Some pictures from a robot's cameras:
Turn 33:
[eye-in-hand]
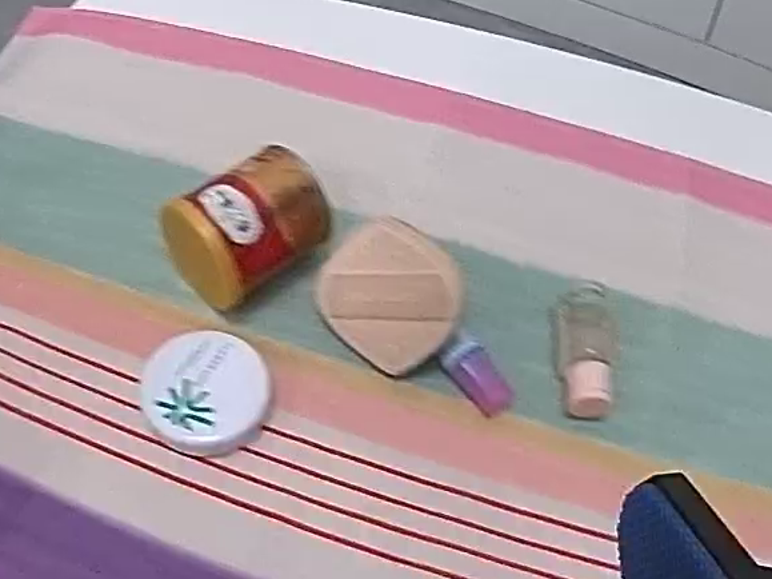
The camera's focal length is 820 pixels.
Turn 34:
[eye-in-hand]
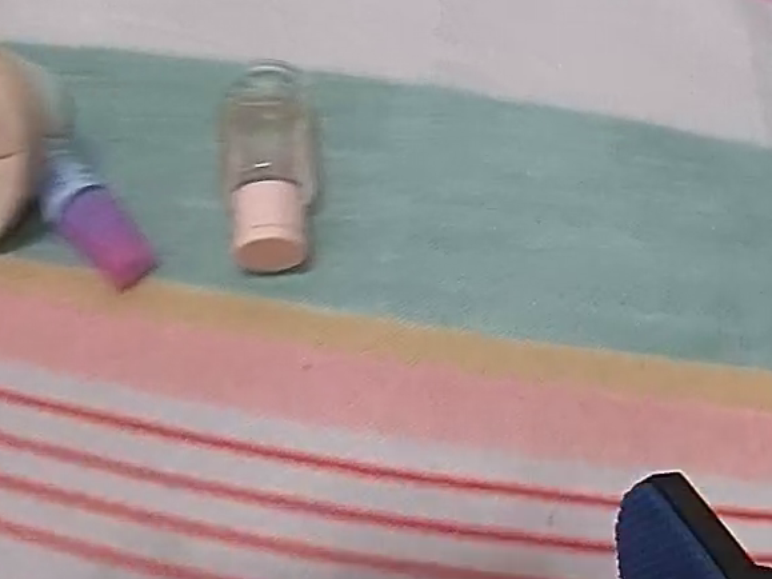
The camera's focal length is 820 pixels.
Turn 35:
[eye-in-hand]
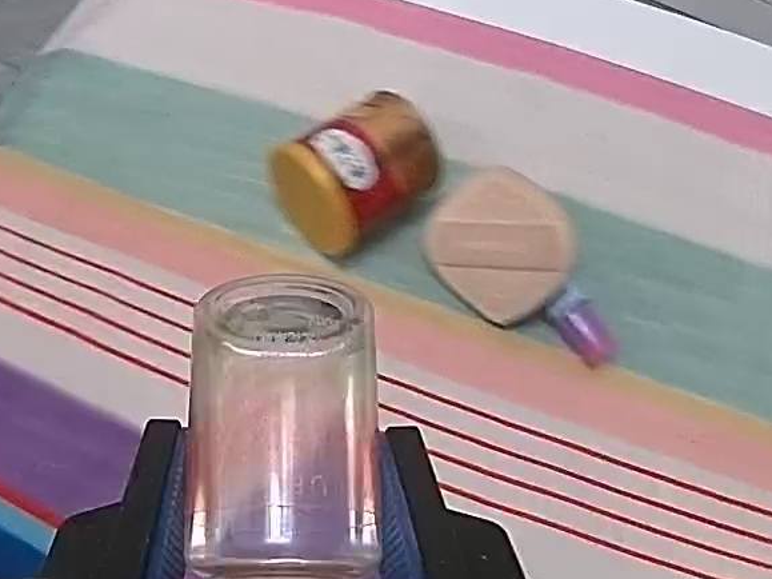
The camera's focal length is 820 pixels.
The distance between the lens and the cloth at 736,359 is 34 cm.
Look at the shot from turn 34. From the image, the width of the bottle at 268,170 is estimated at 3 cm.
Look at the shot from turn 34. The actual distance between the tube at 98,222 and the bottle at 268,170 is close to 5 cm.
